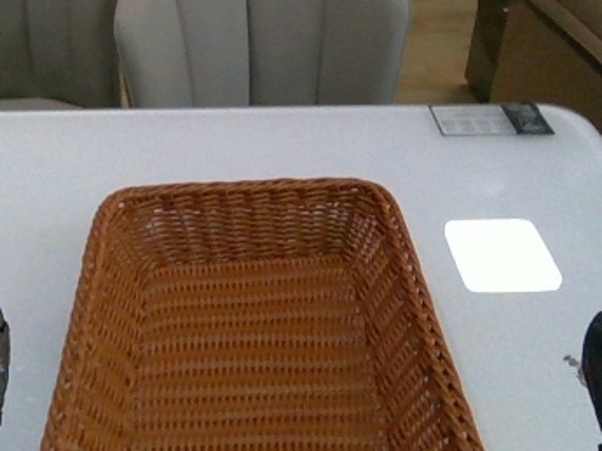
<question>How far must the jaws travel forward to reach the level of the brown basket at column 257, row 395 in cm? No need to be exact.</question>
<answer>26cm</answer>
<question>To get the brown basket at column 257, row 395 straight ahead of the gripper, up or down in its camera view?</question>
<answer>down</answer>
